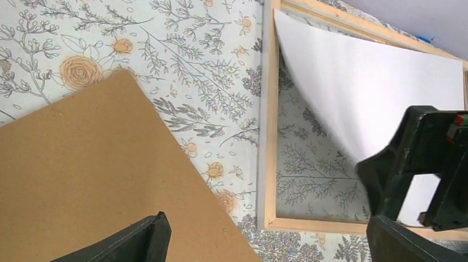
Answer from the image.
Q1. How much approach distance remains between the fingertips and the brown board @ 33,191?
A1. 11.5cm.

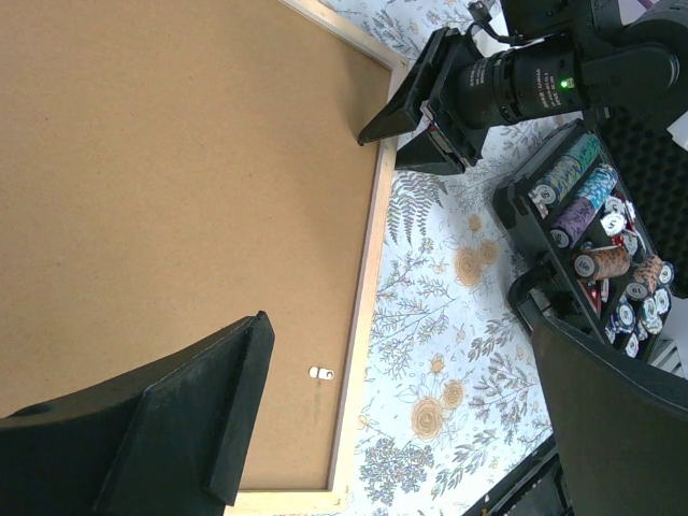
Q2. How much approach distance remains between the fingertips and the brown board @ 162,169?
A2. 19.1cm.

